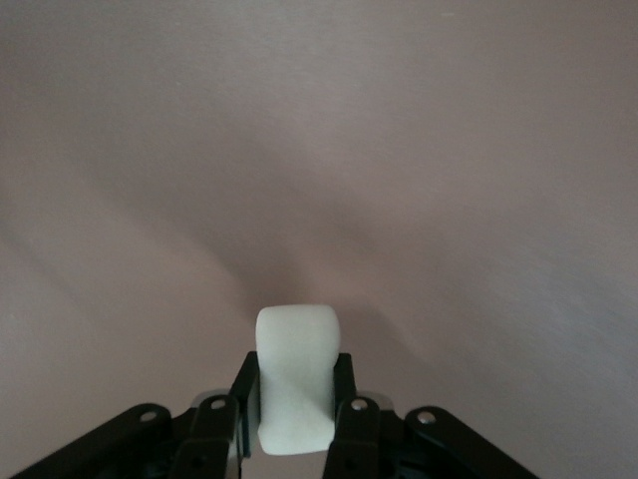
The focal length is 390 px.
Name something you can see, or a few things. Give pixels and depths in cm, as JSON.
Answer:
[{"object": "bun", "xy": [296, 377], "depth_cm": 14.3}]

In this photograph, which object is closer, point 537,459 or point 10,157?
point 537,459

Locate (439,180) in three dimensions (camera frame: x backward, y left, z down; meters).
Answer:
(-0.197, -0.060, -0.032)

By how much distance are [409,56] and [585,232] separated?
0.401 feet

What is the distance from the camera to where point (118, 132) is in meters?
0.224

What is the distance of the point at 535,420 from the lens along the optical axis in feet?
0.699

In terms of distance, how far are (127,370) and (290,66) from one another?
0.720 feet

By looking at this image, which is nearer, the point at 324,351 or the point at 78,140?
the point at 324,351

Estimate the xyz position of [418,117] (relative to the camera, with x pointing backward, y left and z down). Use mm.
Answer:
(-192, -48, -63)

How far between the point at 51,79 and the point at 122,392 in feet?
0.668

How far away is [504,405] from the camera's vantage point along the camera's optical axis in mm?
215

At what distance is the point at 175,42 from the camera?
0.679ft

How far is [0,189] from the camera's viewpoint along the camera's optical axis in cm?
24.7

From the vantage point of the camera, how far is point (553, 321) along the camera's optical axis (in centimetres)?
20.1

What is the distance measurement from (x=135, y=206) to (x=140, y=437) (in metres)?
0.164

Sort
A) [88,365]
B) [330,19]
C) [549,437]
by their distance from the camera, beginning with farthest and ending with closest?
[88,365] > [549,437] > [330,19]

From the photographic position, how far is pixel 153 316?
9.68 inches

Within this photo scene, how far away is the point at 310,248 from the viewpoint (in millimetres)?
217
